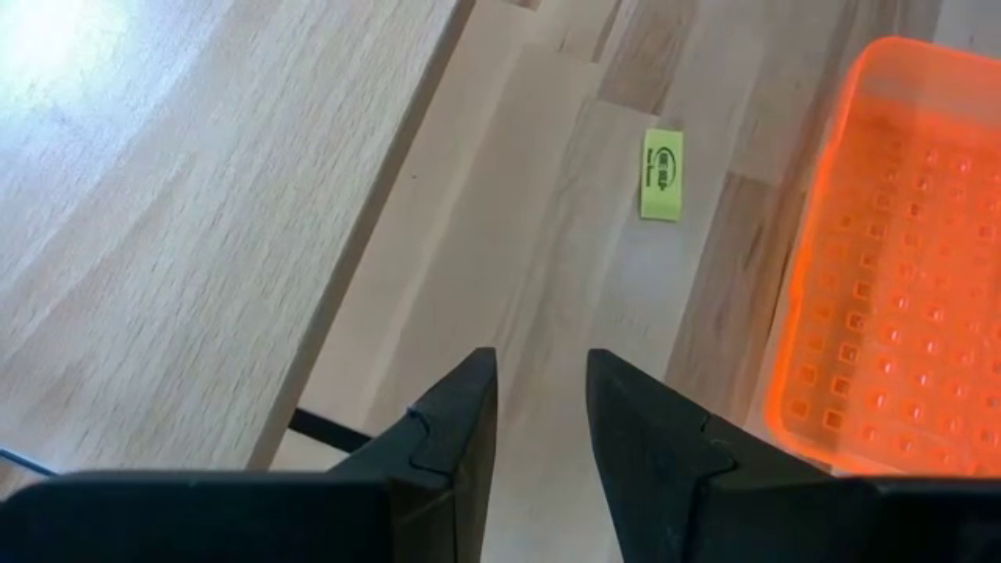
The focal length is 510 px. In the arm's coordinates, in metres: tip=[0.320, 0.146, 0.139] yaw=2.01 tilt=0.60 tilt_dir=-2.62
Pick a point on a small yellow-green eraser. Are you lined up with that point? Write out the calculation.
Small yellow-green eraser: at (665, 141)
Spot straight below the gripper: (545, 399)
Offset right in the image: about 0.070 m
Offset up in the image: about 0.139 m
Image right, in the arm's axes = (cos(yaw), sin(yaw)) = (cos(2.01), sin(2.01)) = (-0.425, 0.905)
Image up, in the arm's axes = (-sin(yaw), cos(yaw)) = (-0.905, -0.425)
Move = offset right * image right + offset up * image up = 0.070 * (-0.425, 0.905) + 0.139 * (-0.905, -0.425) = (-0.156, 0.004) m
Goal = tip + move = (0.320, 0.146) + (-0.156, 0.004) = (0.164, 0.150) m
Length of the move = sqrt((-0.156)^2 + 0.004^2) = 0.156 m
Lined up (within 0.02 m)? 0.156 >= 0.02, so no
